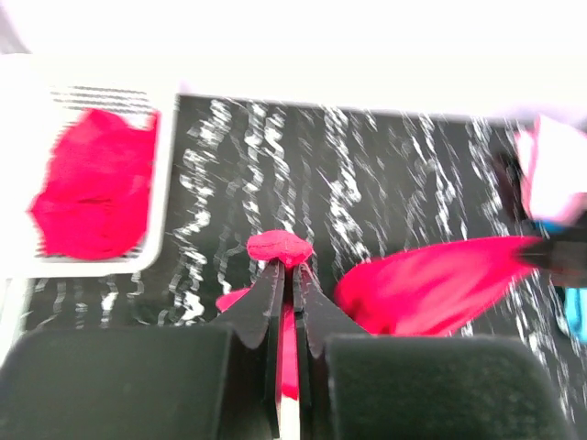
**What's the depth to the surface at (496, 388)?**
Roughly 3.0 cm.

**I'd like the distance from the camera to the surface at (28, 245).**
54.2 cm or so.

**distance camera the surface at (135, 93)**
I'd estimate 61.1 cm.

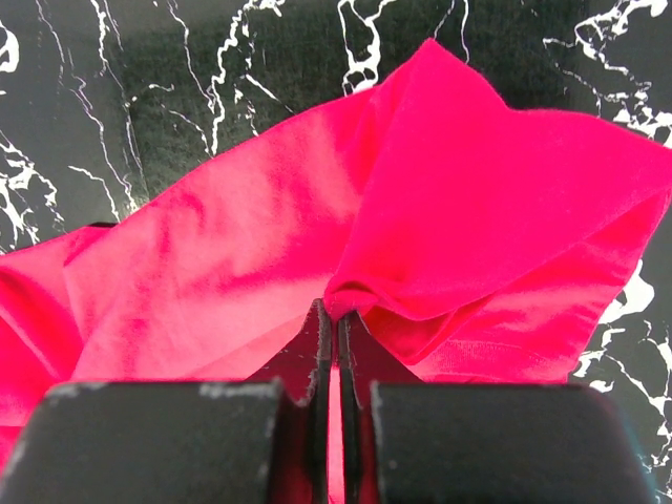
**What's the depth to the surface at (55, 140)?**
Roughly 22.5 cm.

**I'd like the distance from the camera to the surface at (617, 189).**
15.7 cm or so.

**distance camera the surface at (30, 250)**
I'd estimate 24.5 cm.

